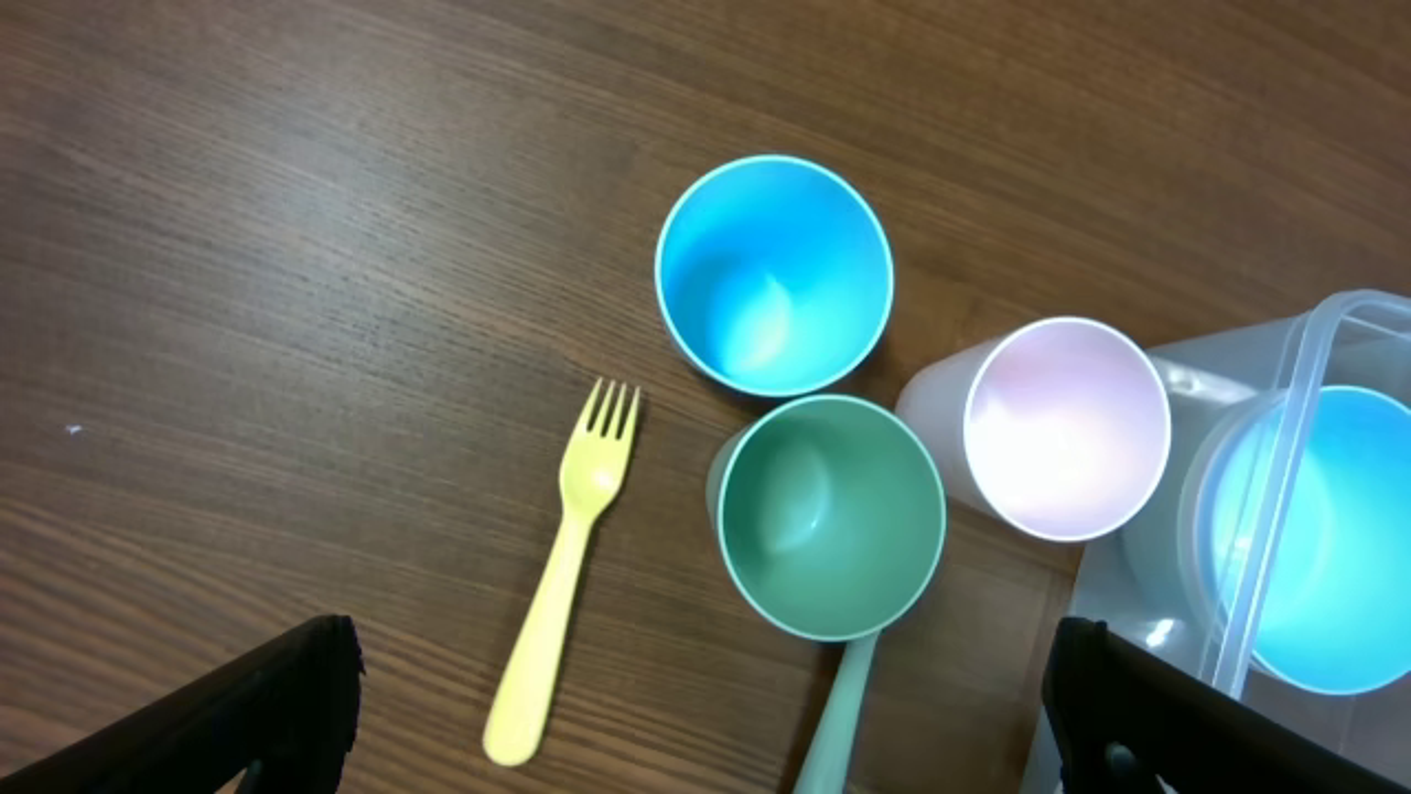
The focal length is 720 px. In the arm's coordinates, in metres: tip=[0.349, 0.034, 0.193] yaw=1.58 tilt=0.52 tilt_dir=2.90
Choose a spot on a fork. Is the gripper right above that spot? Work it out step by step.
Fork: at (600, 444)
Spot straight below the gripper: (633, 499)
Offset right in the image ≈ -0.014 m
Offset up in the image ≈ 0.023 m
Image right, in the arm's axes = (cos(yaw), sin(yaw)) = (cos(1.58), sin(1.58)) = (-0.009, 1.000)
Image up, in the arm's axes = (-sin(yaw), cos(yaw)) = (-1.000, -0.009)
Move = offset right · image right + offset up · image up = -0.014 · (-0.009, 1.000) + 0.023 · (-1.000, -0.009) = (-0.023, -0.014) m
Goal = tip + move = (0.349, 0.034) + (-0.023, -0.014) = (0.326, 0.020) m
Distance to move = √((-0.023)² + (-0.014)²) = 0.027 m
Lined up (within 0.02 m)? 0.027 ≥ 0.02, so no
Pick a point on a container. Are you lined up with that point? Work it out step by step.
Container: at (1246, 373)
Spot straight below the gripper: (633, 499)
Offset right in the image ≈ 0.224 m
Offset up in the image ≈ 0.053 m
Image right, in the arm's axes = (cos(yaw), sin(yaw)) = (cos(1.58), sin(1.58)) = (-0.009, 1.000)
Image up, in the arm's axes = (-sin(yaw), cos(yaw)) = (-1.000, -0.009)
Move = offset right · image right + offset up · image up = 0.224 · (-0.009, 1.000) + 0.053 · (-1.000, -0.009) = (-0.055, 0.224) m
Goal = tip + move = (0.349, 0.034) + (-0.055, 0.224) = (0.294, 0.258) m
Distance to move = √((-0.055)² + 0.224²) = 0.231 m
Lined up (within 0.02 m)? 0.231 ≥ 0.02, so no
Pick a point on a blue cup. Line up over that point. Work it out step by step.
Blue cup: at (772, 245)
Spot straight below the gripper: (633, 499)
Offset right in the image ≈ 0.053 m
Offset up in the image ≈ 0.104 m
Image right, in the arm's axes = (cos(yaw), sin(yaw)) = (cos(1.58), sin(1.58)) = (-0.009, 1.000)
Image up, in the arm's axes = (-sin(yaw), cos(yaw)) = (-1.000, -0.009)
Move = offset right · image right + offset up · image up = 0.053 · (-0.009, 1.000) + 0.104 · (-1.000, -0.009) = (-0.104, 0.052) m
Goal = tip + move = (0.349, 0.034) + (-0.104, 0.052) = (0.245, 0.086) m
Distance to move = √((-0.104)² + 0.052²) = 0.116 m
Lined up already (within 0.02 m)? 0.116 ≥ 0.02, so no
